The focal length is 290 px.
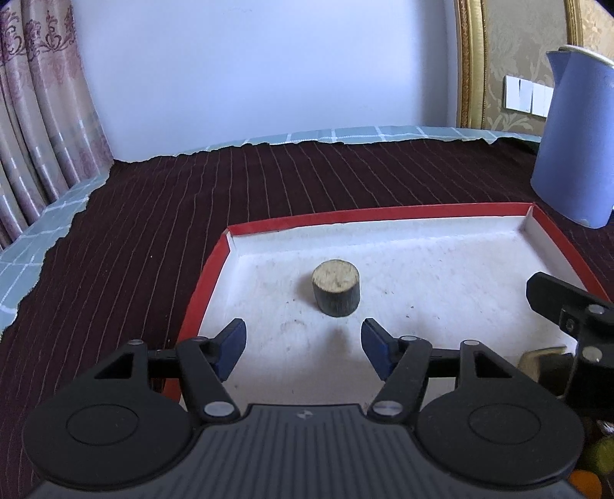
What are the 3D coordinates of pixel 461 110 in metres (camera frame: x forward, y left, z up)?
(0.562, -0.386, 0.354)

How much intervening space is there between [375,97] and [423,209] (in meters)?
0.607

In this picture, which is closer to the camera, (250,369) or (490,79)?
(250,369)

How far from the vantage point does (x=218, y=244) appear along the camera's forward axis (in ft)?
0.757

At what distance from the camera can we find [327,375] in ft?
0.561

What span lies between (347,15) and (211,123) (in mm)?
524

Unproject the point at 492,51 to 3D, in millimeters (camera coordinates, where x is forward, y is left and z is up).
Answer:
(440, -448, 486)

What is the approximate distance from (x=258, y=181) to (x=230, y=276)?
193mm

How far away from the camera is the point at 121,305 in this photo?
0.236 metres

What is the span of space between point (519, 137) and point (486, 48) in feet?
0.750

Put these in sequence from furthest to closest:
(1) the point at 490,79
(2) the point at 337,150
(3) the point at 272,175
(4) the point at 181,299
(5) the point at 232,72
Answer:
(5) the point at 232,72 > (1) the point at 490,79 > (2) the point at 337,150 > (3) the point at 272,175 > (4) the point at 181,299

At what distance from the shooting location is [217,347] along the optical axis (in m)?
0.106

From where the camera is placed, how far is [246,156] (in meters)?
0.472

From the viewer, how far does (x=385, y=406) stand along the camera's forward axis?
0.061m

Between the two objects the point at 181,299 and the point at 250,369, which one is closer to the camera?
the point at 250,369

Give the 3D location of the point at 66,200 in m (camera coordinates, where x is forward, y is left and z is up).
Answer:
(0.517, 0.586, 0.134)

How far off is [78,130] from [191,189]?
0.875 metres

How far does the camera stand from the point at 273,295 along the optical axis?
0.742 feet

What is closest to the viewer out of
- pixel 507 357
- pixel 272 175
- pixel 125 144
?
pixel 507 357

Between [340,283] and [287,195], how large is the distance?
7.47 inches

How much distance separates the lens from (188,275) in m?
0.259

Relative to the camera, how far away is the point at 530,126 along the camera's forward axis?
53.0cm

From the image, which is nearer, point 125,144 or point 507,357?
point 507,357
